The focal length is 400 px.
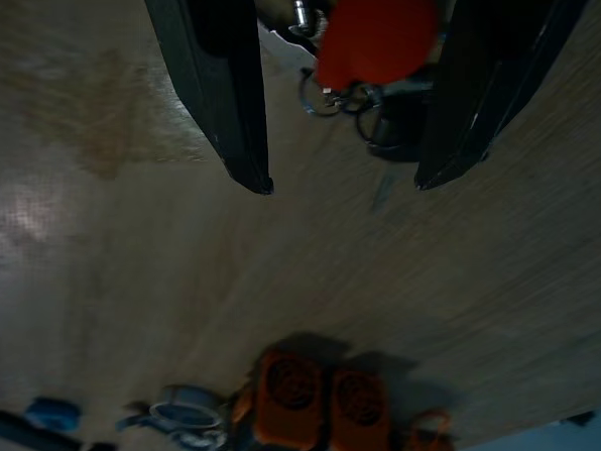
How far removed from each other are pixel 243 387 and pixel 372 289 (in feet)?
0.742

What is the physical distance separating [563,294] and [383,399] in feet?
0.631

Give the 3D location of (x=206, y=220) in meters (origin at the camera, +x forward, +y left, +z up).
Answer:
(0.248, 0.058, 0.003)

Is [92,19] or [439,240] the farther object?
[439,240]

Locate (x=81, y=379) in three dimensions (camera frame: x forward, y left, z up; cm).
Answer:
(47.8, 26.4, -18.6)

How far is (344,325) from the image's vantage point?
0.328m

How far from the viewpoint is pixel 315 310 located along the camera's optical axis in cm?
31.5

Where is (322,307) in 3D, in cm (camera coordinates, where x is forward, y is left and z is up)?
(31.1, -1.7, -6.4)

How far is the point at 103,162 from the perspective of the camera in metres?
0.220

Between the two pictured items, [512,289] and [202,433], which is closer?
[512,289]

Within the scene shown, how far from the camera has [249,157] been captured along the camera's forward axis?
86mm

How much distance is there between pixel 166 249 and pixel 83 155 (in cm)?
8.3

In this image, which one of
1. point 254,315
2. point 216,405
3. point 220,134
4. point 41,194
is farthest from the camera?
point 216,405

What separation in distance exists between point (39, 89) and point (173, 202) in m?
0.084

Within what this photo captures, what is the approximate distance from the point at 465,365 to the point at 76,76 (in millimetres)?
373

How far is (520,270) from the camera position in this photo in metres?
0.256

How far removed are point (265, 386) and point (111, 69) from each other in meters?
0.270

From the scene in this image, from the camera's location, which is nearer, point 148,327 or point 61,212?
point 61,212

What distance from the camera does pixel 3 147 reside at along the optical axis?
0.217m

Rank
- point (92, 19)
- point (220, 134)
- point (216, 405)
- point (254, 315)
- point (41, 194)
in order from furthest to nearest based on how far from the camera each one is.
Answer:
point (216, 405) > point (254, 315) > point (41, 194) > point (92, 19) > point (220, 134)

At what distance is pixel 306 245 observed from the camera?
25.7 centimetres

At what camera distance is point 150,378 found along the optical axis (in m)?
0.451

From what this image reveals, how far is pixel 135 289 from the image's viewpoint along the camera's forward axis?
0.316m
